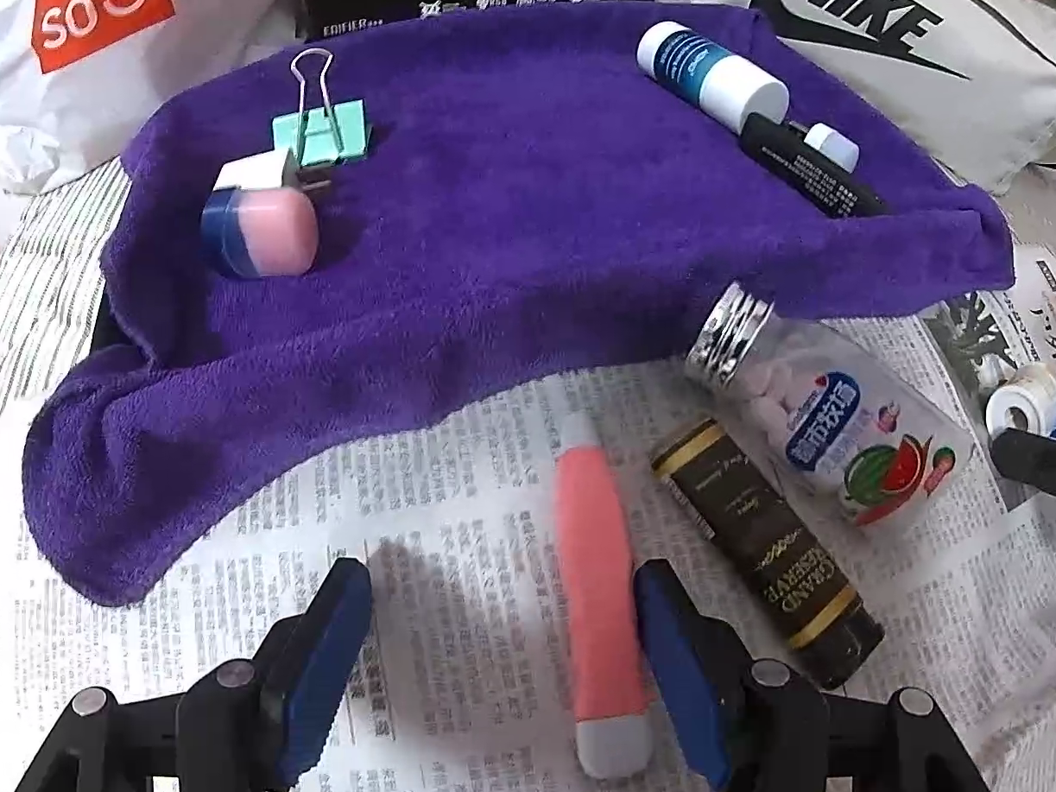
With depth measured from the camera, does `depth(the newspaper located at (424, 698)) > depth(the black tube located at (812, 167))` hold?
no
If the white charger located at (255, 172) is nudged a bit to the right in the camera view, does the horizontal gap between it and the pink tube located at (601, 594) shrink?
yes
To tow the black tube located at (812, 167) over to the newspaper located at (424, 698), which way should the robot drag it, right or left?
left
When the pink tube located at (601, 594) and the white charger located at (255, 172) are slid together sideways, which edge of the pink tube located at (601, 594) makes contact, right or left?
left
Which of the black tube located at (812, 167) or the newspaper located at (424, 698) leaves more empty space between itself and the top of the image?
the newspaper
If the green binder clip located at (321, 128) and the black tube located at (812, 167) traded places in a tray, with the black tube located at (812, 167) moving to where the green binder clip located at (321, 128) is, which way in the image would the black tube located at (812, 167) move, right or left?
left
